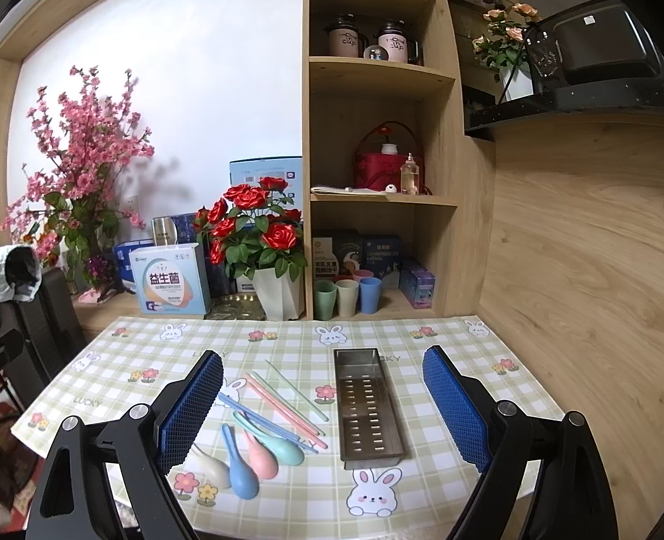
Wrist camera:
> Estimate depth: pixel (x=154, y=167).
approx. 95 centimeters
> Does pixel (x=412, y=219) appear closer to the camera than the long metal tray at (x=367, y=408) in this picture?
no
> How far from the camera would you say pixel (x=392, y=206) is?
approx. 104 centimeters
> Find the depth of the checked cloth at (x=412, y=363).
approx. 59 centimeters
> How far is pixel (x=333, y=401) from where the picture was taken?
approx. 48 centimeters
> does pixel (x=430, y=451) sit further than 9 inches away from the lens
yes
